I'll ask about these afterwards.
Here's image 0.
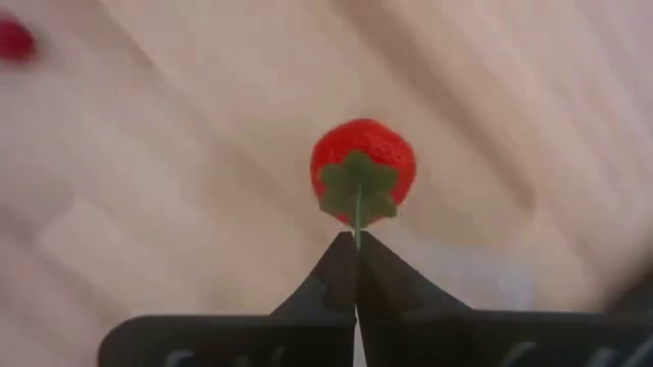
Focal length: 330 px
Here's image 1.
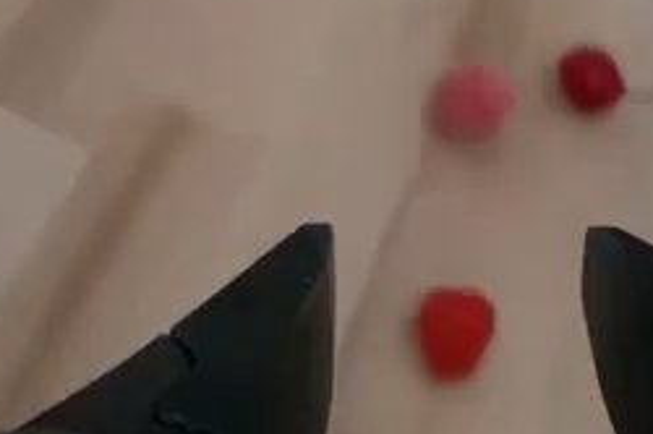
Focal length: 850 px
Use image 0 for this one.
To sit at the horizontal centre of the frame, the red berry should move right.
